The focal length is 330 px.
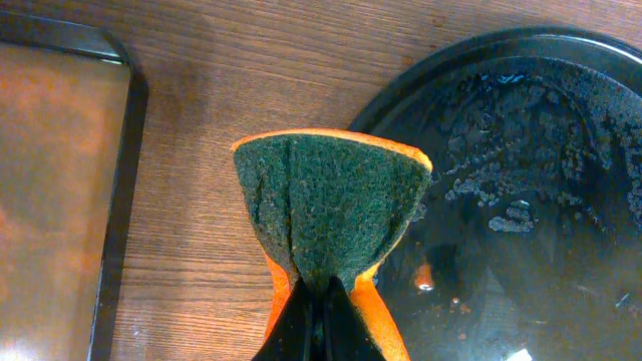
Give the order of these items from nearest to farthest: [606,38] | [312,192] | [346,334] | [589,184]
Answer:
1. [346,334]
2. [312,192]
3. [606,38]
4. [589,184]

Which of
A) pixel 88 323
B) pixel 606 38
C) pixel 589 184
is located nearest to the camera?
pixel 88 323

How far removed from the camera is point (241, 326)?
232 millimetres

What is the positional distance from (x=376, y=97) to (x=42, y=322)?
0.876 feet

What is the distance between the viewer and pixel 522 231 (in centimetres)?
25.3

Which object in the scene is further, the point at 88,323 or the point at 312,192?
the point at 88,323

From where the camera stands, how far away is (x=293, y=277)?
0.09 meters

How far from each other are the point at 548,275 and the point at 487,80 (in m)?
0.16

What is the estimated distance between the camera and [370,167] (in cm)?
9.0

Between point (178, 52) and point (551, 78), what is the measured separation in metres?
0.28

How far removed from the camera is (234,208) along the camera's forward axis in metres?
0.23

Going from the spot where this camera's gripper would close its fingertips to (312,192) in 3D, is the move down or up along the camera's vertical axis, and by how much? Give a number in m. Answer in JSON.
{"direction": "up", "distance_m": 0.031}

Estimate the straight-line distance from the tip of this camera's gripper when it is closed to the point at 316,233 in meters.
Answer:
0.02

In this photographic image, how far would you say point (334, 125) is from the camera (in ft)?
0.78

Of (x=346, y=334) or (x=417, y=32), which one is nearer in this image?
(x=346, y=334)

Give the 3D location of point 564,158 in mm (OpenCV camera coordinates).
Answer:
(193, -18, 257)

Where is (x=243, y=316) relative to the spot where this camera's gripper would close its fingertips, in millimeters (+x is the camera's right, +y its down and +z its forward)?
(-55, 63, 137)

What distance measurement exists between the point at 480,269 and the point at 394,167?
0.20m

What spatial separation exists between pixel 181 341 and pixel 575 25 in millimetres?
389

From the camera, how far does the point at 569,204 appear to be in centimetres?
25.8

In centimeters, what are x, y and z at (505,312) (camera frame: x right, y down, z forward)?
(14.3, 10.3, 25.3)

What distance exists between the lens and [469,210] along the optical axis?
0.25 m

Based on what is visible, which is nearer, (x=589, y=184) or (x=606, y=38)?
(x=606, y=38)

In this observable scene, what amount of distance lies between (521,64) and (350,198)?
23.3 centimetres

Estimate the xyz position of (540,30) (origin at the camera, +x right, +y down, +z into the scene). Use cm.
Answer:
(15.7, -10.9, 23.2)

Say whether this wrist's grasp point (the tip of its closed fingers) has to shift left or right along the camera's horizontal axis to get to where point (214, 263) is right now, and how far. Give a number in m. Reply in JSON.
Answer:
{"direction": "left", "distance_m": 0.075}

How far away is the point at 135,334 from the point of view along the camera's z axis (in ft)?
0.73
